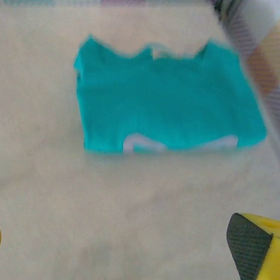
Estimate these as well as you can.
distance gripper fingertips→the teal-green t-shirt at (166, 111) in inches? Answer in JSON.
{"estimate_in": 7.5}

